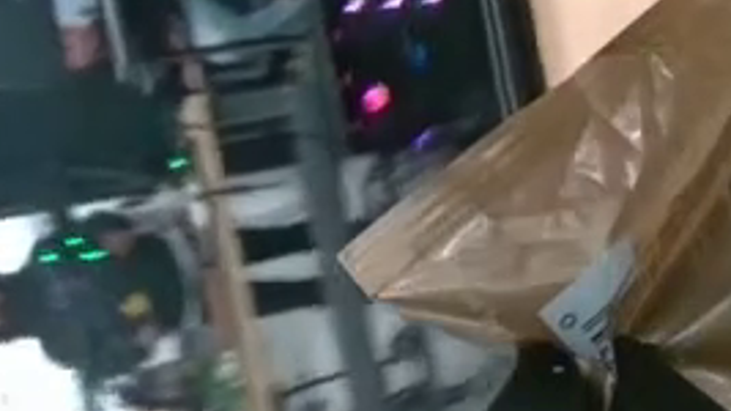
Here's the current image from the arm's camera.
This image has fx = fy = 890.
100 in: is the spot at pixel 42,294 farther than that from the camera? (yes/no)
Yes.
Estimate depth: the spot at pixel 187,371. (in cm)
Approximately 314.5 cm.
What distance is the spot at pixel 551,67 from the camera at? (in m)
0.450 m.
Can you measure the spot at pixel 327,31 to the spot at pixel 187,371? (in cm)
I get 128.7 cm.
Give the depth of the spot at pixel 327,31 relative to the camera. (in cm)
Roughly 263.4 cm.
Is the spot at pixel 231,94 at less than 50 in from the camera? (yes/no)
No.
